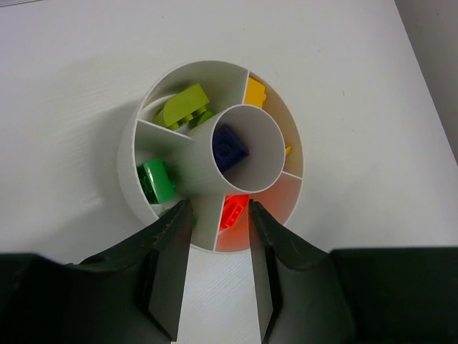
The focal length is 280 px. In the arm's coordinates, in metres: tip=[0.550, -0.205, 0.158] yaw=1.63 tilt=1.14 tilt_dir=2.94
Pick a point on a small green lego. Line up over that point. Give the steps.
Small green lego: pixel (158, 188)
Spot straight below the gripper: (154, 217)
Offset right in the picture ~ -0.014 m
Offset up in the picture ~ 0.019 m
Picture right, in the arm's axes = (cos(yaw), sin(yaw)) = (cos(1.63), sin(1.63)) = (-0.059, 0.998)
Picture up, in the arm's axes = (-sin(yaw), cos(yaw)) = (-0.998, -0.059)
Move = offset right * picture right + offset up * picture up = -0.014 * (-0.059, 0.998) + 0.019 * (-0.998, -0.059) = (-0.018, -0.015) m
New position = tip + move = (0.550, -0.205) + (-0.018, -0.015) = (0.532, -0.220) m
Length of the move = sqrt((-0.018)**2 + (-0.015)**2) = 0.023 m
Lined up before moving (within 0.02 m)? 0.023 >= 0.02, so no
